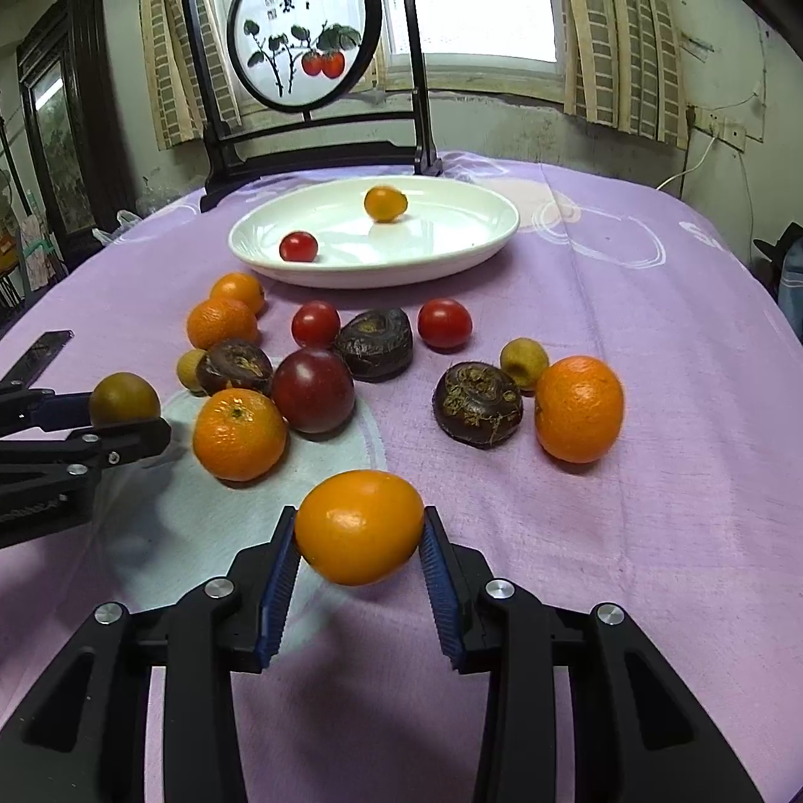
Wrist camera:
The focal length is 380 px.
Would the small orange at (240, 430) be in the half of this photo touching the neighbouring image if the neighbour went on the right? No
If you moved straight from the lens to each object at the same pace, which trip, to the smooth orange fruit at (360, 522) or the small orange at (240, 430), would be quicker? The smooth orange fruit
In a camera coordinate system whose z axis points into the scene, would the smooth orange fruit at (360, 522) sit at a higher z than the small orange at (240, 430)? No
